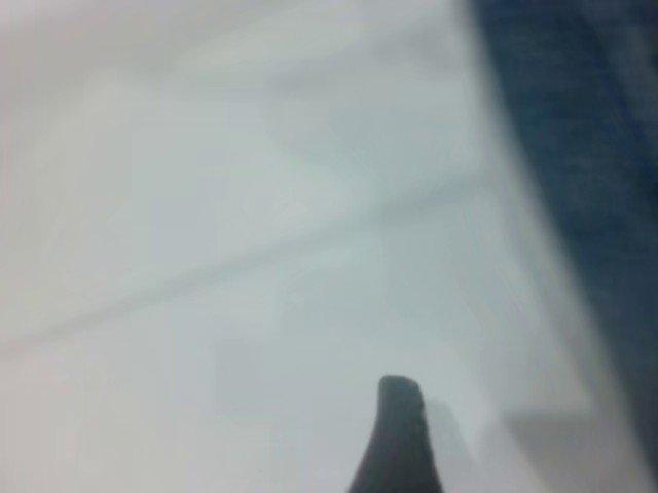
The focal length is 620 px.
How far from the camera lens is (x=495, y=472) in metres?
0.179

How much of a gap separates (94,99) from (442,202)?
0.151 meters

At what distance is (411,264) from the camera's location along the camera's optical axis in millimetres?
202

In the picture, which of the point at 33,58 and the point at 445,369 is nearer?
the point at 445,369

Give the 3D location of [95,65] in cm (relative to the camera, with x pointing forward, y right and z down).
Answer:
(26.5, -9.6, -7.9)

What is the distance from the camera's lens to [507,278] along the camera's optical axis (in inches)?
7.56

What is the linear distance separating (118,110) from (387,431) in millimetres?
198

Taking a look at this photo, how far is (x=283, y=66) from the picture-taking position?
0.239 metres

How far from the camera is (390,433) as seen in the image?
10.1cm

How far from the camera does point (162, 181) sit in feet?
0.781

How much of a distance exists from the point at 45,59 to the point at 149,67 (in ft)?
0.185

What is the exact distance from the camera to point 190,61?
0.827ft

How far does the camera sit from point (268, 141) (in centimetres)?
23.1

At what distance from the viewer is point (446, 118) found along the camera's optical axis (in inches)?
8.46

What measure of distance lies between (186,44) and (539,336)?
17.6cm

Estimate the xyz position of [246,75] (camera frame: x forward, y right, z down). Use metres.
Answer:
(0.243, -0.030, -0.069)

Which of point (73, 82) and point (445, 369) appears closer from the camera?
point (445, 369)

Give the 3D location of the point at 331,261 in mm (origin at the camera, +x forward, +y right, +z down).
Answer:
(210, 3, 3)

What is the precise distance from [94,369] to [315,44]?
144mm

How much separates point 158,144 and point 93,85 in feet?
0.149
